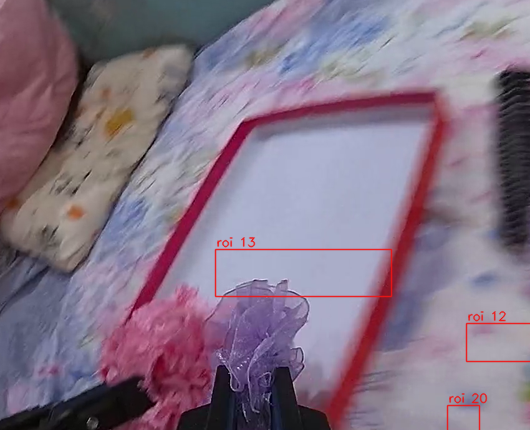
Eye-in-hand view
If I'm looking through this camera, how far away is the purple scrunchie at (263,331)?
Approx. 12.6cm
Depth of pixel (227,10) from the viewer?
Approx. 55.9cm
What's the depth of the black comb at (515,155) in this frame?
Approx. 19.6cm
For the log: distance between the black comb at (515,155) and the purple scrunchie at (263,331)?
Approx. 18.6cm
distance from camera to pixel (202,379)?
Approx. 16.4cm
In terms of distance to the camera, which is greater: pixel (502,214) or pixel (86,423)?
Pixel (502,214)
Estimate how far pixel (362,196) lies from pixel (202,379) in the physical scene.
Approx. 16.8cm
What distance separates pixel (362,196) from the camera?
Approx. 26.6cm
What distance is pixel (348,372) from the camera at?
Approx. 17.3cm
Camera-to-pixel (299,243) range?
Approx. 27.9cm
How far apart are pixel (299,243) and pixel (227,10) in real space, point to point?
Approx. 46.1cm
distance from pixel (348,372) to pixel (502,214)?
Approx. 12.5cm
